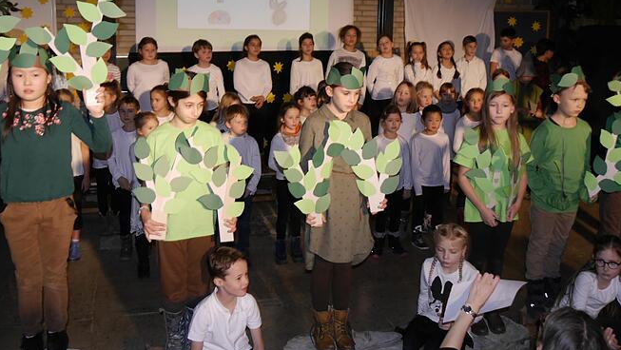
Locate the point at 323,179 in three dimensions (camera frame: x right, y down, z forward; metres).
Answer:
(0.07, 0.02, 3.47)

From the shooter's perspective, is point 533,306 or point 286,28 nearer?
point 533,306

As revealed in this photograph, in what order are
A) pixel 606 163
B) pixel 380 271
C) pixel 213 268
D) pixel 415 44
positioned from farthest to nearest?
pixel 415 44 → pixel 380 271 → pixel 606 163 → pixel 213 268

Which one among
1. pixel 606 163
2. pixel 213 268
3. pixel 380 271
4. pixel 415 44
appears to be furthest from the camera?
pixel 415 44

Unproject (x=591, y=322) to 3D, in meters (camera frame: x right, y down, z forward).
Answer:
(0.89, 0.47, 2.19)

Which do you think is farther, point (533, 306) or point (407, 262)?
point (407, 262)

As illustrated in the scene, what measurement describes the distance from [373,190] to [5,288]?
2.72 metres

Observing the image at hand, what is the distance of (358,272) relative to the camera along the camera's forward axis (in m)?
5.06

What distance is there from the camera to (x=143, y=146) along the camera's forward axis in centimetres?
336

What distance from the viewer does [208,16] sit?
324 inches

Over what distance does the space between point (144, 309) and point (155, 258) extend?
3.24ft

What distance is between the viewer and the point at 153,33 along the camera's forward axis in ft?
26.8

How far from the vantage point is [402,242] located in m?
5.71

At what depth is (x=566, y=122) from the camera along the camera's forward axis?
13.4ft

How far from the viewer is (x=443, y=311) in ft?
11.1

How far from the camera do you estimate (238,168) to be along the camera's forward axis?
357 cm

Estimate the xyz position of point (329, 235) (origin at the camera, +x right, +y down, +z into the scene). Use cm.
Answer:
(10, 31, 352)

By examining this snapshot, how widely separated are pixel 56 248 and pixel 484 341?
2.27 m

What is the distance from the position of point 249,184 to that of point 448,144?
1616 mm

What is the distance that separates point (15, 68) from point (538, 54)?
6707 millimetres

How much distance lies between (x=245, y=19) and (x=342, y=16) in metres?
1.33

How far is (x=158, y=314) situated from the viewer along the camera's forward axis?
431 centimetres

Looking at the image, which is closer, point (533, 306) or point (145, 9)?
point (533, 306)
